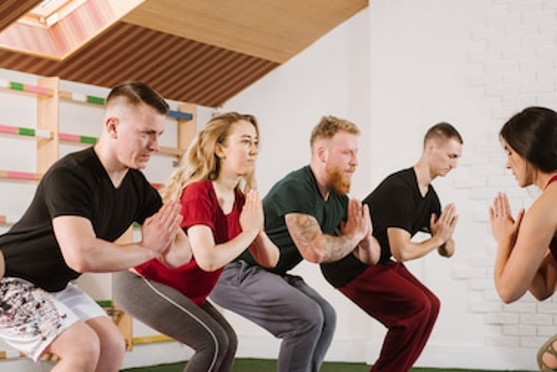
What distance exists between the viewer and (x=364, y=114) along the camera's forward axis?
27.3 ft

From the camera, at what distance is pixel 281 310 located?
4.80 m

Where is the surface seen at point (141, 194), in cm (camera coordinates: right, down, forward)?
(-46, 3, 381)

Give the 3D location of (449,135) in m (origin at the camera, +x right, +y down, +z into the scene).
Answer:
(0.86, -0.26, 5.76)

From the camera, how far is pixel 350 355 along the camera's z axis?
8228mm

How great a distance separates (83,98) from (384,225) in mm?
2536

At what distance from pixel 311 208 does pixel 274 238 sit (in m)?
0.21

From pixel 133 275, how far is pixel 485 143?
158 inches

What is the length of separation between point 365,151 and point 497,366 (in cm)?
180

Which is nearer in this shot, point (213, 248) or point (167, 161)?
point (213, 248)

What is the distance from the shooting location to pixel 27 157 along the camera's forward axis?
6.92 m

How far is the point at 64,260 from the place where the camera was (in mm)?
3548

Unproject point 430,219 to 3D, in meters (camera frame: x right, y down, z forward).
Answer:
(0.78, 0.17, 5.86)

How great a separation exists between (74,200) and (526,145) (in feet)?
4.46

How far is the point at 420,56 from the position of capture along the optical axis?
796cm

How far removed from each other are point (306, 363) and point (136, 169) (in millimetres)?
1521

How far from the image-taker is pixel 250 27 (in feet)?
25.9

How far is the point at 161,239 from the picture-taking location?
3.49m

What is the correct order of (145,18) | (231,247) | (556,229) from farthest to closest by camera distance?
1. (145,18)
2. (231,247)
3. (556,229)

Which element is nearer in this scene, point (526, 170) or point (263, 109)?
point (526, 170)

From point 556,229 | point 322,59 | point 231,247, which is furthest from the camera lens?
point 322,59

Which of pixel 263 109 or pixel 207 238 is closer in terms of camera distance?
pixel 207 238

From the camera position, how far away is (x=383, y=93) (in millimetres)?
8042
